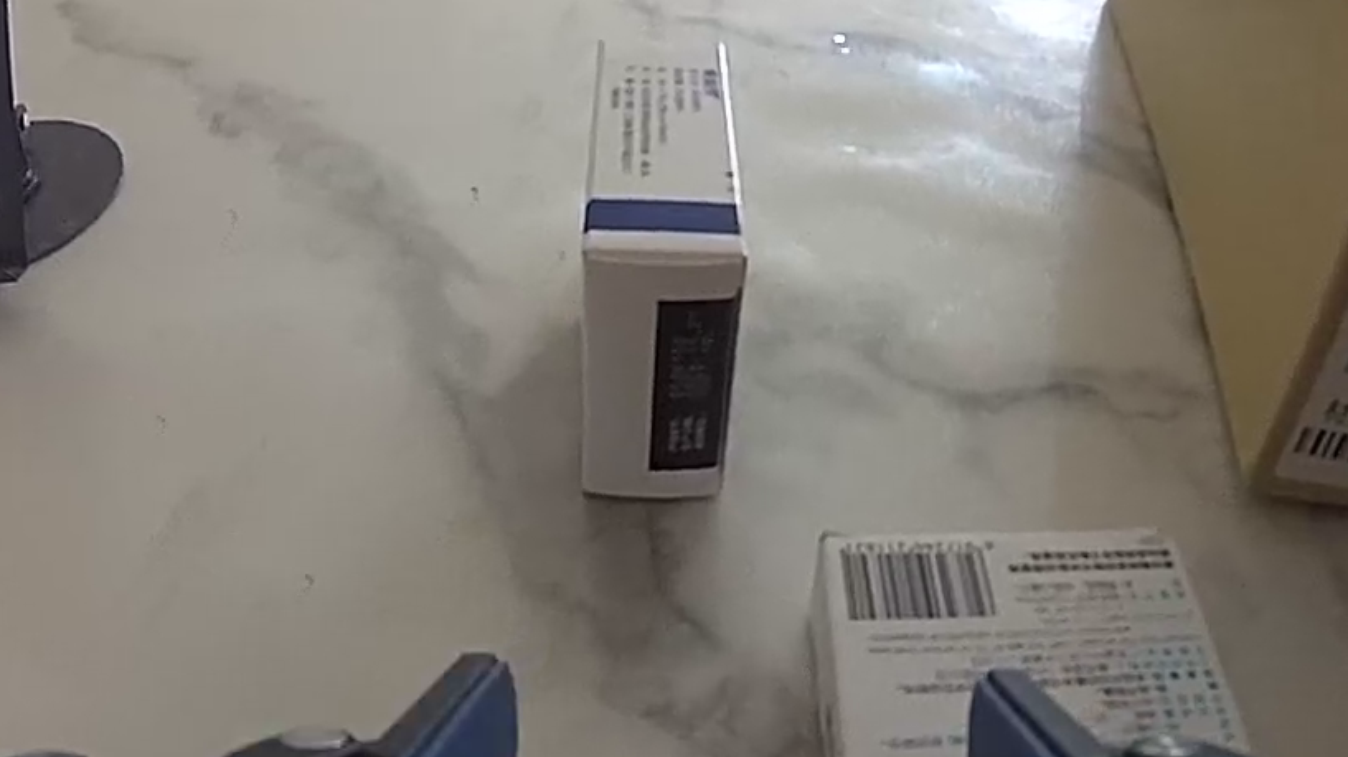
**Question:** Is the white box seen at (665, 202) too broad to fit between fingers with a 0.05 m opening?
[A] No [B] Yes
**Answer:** A

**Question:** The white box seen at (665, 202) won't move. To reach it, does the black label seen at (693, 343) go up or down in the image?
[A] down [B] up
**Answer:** B

